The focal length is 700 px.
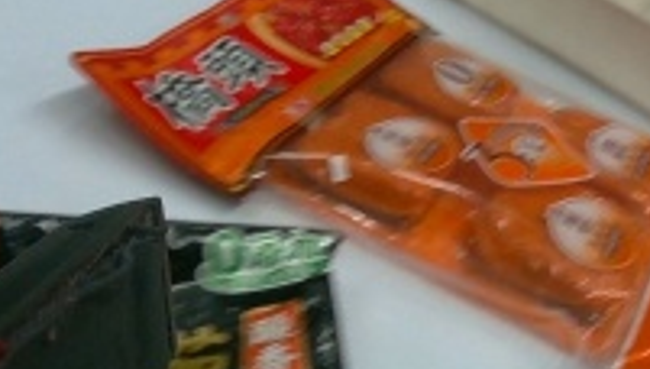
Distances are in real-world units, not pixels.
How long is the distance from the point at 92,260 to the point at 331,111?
22.3 cm

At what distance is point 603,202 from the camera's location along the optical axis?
26.8 cm

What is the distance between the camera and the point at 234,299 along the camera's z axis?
211 millimetres

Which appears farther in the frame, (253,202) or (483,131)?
(483,131)

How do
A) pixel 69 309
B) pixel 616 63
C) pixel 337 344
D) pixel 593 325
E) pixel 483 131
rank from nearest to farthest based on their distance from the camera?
1. pixel 69 309
2. pixel 337 344
3. pixel 593 325
4. pixel 483 131
5. pixel 616 63

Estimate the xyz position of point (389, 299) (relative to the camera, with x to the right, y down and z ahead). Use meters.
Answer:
(0.023, 0.041, 0.245)

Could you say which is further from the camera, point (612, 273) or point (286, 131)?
point (286, 131)

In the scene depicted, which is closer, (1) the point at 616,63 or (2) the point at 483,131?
(2) the point at 483,131

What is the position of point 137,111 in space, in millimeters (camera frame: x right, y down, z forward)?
(-69, -27, 276)

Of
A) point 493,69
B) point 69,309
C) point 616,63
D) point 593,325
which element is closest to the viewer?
point 69,309

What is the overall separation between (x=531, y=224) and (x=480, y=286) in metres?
0.031

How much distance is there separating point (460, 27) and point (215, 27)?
15.3 centimetres

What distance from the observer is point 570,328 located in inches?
9.31

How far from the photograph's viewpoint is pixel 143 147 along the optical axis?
286mm

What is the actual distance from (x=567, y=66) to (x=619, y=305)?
202 millimetres

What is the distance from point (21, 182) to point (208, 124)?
0.070 metres

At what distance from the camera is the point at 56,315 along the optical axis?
69mm

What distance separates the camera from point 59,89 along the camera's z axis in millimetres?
303

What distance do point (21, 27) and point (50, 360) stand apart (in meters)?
0.299

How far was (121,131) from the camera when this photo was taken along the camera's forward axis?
290 mm

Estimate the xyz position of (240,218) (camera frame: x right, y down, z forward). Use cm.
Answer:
(-3.0, 1.3, 26.2)

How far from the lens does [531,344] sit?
240 millimetres

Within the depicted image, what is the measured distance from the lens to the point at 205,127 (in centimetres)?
28.6
